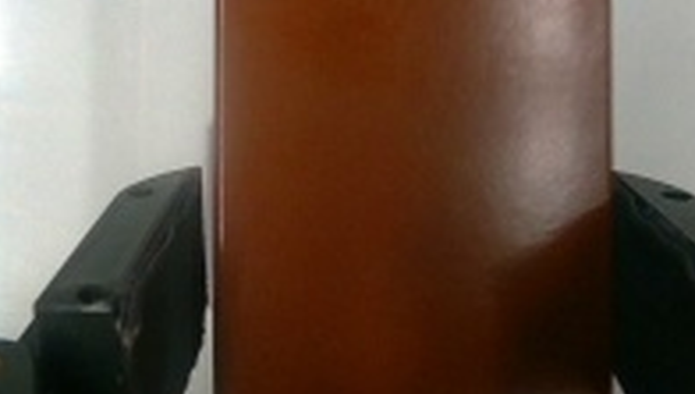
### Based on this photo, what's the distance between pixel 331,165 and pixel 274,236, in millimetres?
9 mm

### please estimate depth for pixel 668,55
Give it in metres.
0.157 m

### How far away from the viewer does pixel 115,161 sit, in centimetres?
14.0 cm

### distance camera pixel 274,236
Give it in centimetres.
7.8 cm

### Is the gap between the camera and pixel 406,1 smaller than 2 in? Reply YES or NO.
NO

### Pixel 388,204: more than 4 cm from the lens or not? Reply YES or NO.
YES

